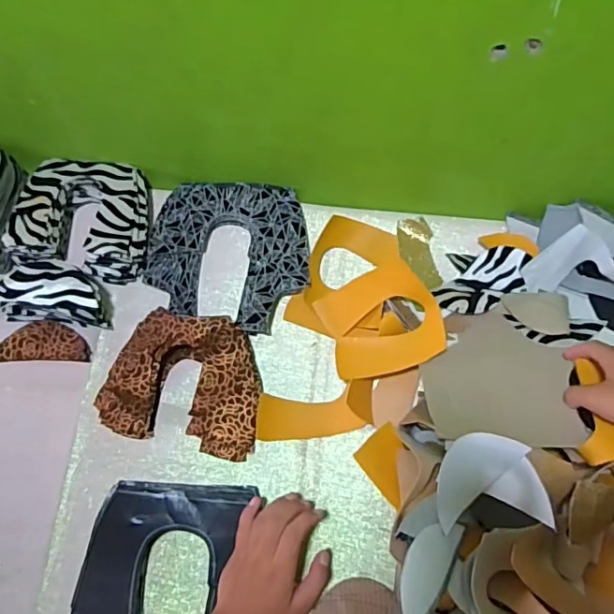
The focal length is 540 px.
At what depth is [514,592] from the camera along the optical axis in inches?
17.77

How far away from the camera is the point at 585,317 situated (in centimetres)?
60.9

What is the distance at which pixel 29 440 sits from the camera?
2.049 ft

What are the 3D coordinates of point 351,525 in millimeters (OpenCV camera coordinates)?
(47, 230, 570)

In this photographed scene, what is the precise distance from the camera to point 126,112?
595mm

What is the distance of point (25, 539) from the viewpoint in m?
0.589

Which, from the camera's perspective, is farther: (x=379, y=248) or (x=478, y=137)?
(x=379, y=248)

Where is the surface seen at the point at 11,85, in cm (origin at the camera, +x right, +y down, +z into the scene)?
(-30.4, -22.8, 55.9)

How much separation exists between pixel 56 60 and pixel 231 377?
1.183 ft

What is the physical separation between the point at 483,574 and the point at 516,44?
434 mm

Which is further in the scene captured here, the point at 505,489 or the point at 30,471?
the point at 30,471

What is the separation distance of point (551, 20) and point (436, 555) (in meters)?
0.436

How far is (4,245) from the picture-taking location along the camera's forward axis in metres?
0.651

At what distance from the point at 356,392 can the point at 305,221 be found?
0.232 meters

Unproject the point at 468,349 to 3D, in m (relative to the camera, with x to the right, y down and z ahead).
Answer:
(0.176, 0.046, 0.590)

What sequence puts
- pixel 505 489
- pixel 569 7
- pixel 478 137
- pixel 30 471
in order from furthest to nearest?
pixel 30 471 → pixel 478 137 → pixel 505 489 → pixel 569 7

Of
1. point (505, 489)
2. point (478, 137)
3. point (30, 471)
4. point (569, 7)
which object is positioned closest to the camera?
point (569, 7)

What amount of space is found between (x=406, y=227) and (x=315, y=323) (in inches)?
6.53

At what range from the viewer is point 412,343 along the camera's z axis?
0.584m

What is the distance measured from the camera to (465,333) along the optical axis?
609 mm

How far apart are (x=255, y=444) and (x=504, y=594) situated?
0.919ft

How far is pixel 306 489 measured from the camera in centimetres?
58.9
